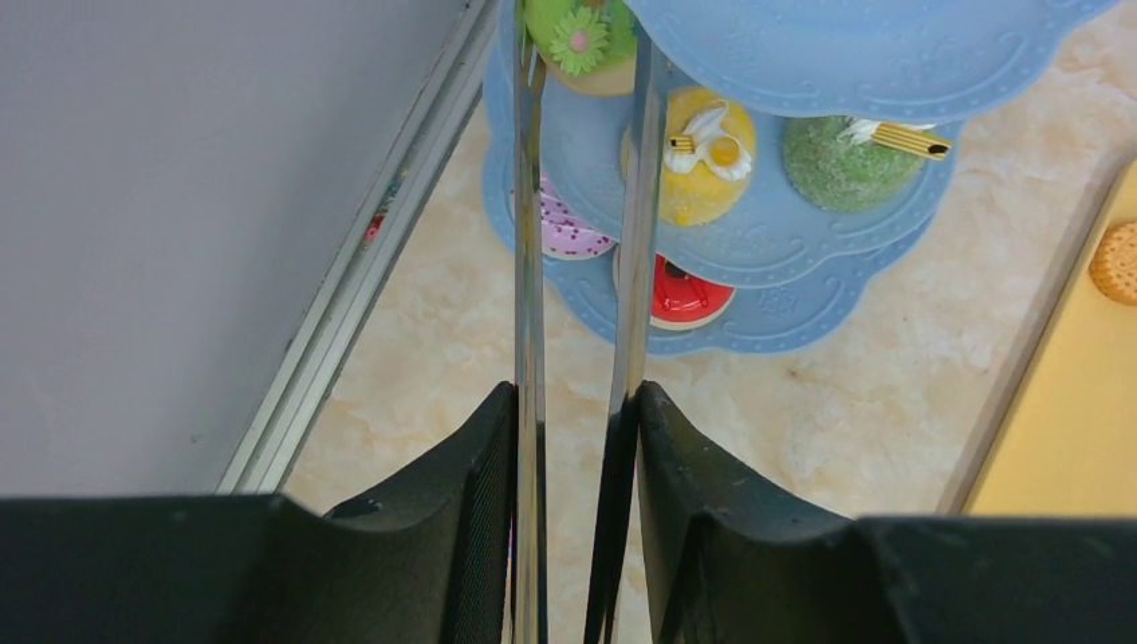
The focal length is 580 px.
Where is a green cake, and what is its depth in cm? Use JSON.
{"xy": [850, 175], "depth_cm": 22.1}
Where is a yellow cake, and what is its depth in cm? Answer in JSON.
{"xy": [704, 181], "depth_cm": 22.1}
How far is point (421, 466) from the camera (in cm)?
9.2
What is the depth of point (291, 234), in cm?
34.8
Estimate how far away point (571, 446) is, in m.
0.33
